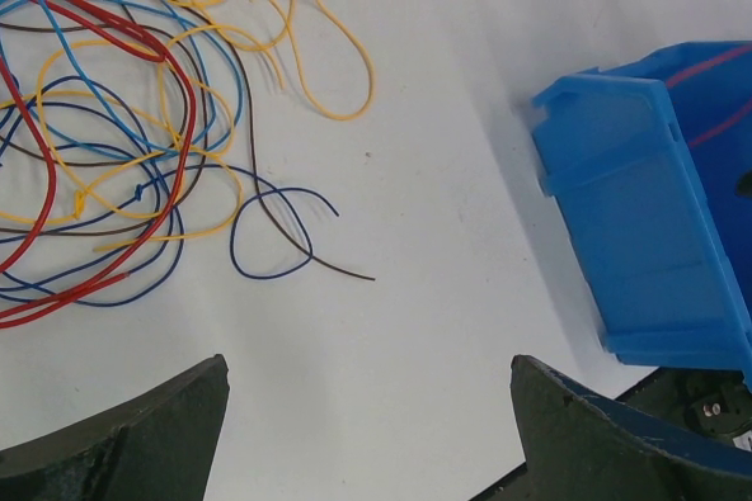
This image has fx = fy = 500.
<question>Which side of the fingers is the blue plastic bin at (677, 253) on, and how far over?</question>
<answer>Right by 0.201 m.</answer>
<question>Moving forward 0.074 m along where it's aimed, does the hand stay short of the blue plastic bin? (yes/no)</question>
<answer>Yes.</answer>
